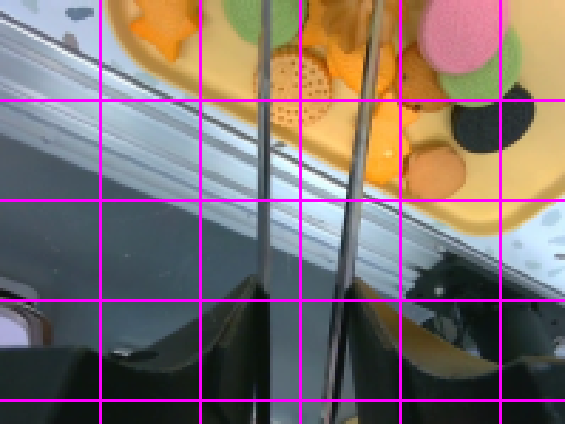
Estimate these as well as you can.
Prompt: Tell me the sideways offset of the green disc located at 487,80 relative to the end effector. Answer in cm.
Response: right: 9.8

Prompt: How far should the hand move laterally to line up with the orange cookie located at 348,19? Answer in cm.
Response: right: 2.1

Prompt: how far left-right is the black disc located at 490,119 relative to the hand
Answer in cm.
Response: right: 11.0

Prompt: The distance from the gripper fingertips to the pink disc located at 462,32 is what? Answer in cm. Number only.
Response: 14.6

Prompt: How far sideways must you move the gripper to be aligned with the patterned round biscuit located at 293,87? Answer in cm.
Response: left: 0.8

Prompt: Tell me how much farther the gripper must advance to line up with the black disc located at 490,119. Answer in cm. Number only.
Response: 11.9

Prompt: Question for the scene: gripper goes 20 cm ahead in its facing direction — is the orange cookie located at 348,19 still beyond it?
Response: no

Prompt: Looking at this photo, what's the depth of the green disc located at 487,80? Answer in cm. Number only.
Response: 20.4

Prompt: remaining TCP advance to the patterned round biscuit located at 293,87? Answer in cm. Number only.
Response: 13.0

